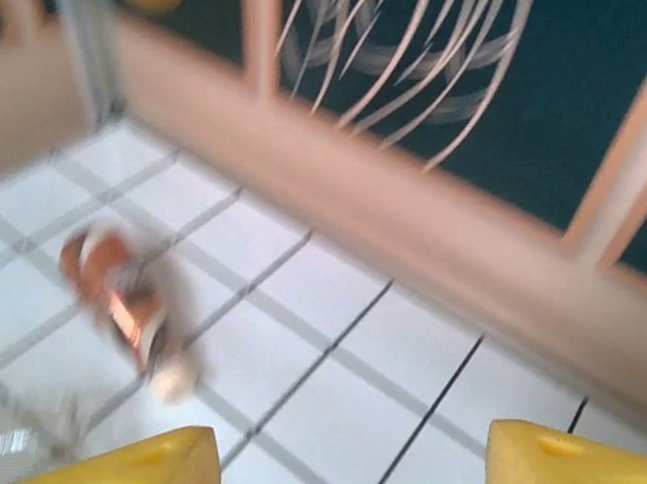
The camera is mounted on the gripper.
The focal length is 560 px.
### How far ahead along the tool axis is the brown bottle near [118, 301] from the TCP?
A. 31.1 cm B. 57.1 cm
A

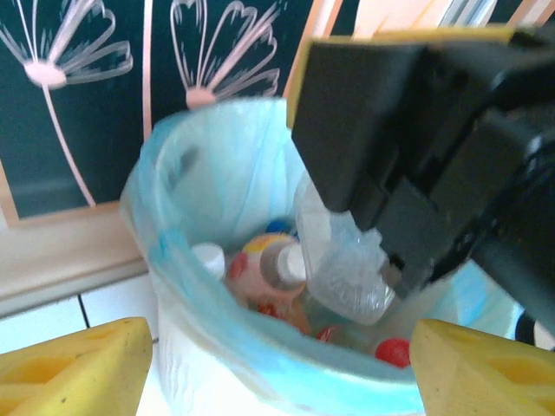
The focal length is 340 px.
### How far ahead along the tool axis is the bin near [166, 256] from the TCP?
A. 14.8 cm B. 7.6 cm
B

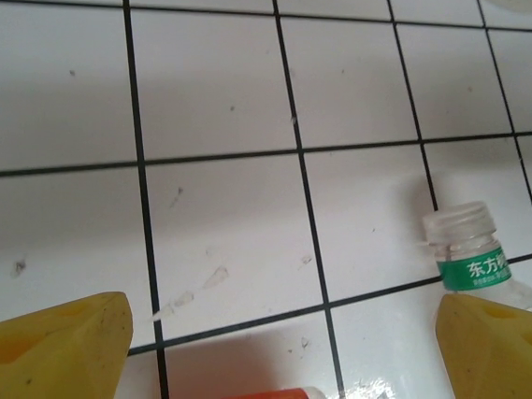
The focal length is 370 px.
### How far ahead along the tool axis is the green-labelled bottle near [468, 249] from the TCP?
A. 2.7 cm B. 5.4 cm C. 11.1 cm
C

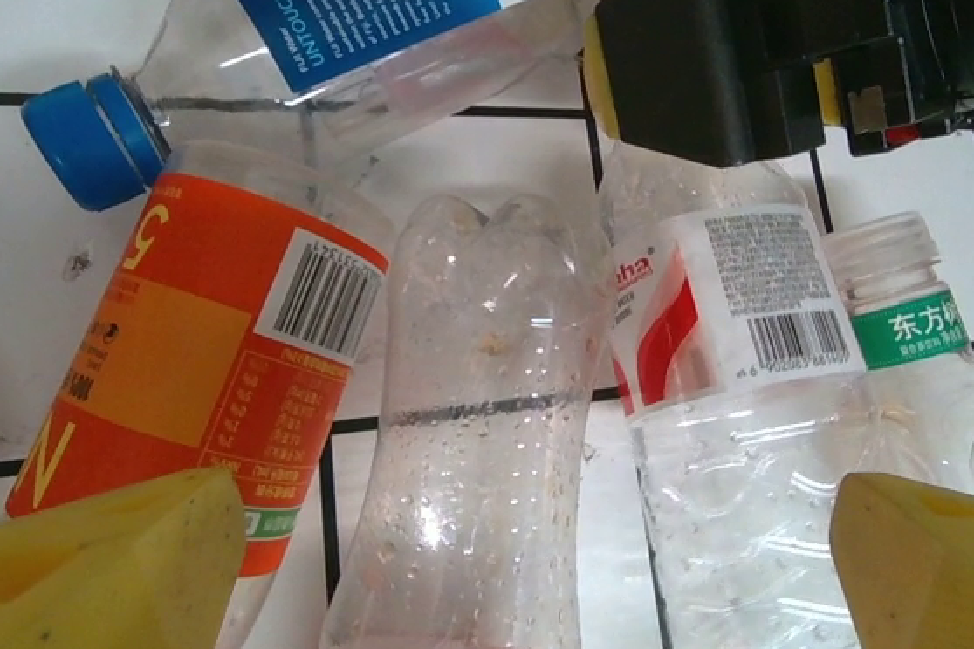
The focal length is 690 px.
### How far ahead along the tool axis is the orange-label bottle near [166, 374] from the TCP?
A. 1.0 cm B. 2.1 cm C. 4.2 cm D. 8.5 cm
C

